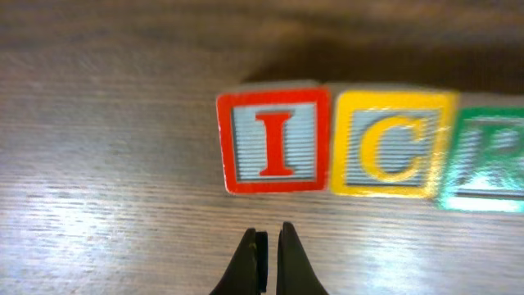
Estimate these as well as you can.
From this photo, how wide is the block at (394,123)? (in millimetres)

About 30 millimetres.

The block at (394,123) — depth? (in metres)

About 0.070 metres.

